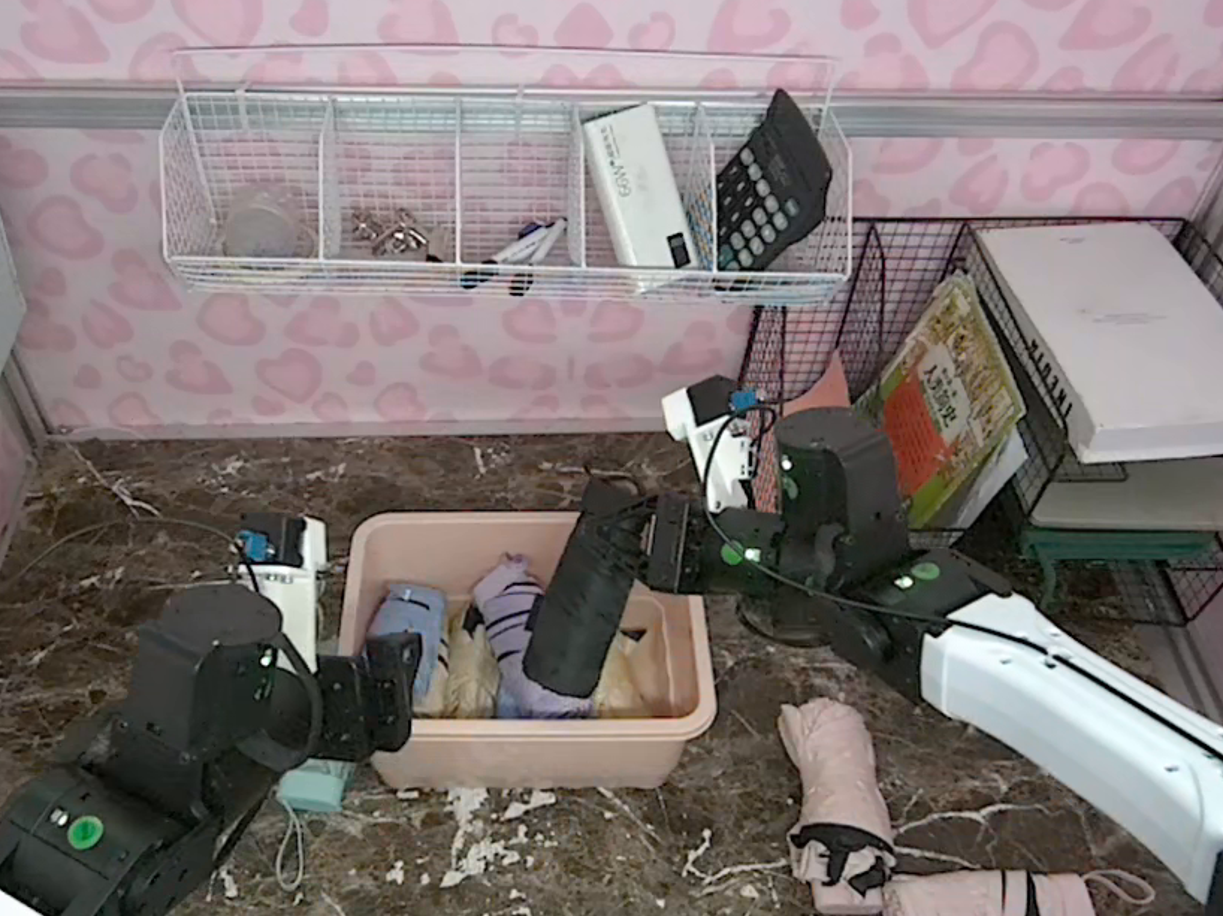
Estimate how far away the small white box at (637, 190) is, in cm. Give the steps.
Actual size ≈ 13.1 cm
Edge pixels: (616, 112), (658, 268)
Size in pixels = √((658 - 616)² + (268 - 112)²) = 162 px
Focal length ≈ 1120 px
Distance from the camera = focal length × actual size / size in pixels = 1120 × 13.1 / 162 = 90.6 cm
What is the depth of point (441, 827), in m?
0.94
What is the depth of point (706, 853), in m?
0.92
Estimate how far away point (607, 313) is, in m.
1.16
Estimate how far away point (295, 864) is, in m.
0.92
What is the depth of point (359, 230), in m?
1.02
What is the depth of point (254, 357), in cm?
120.4
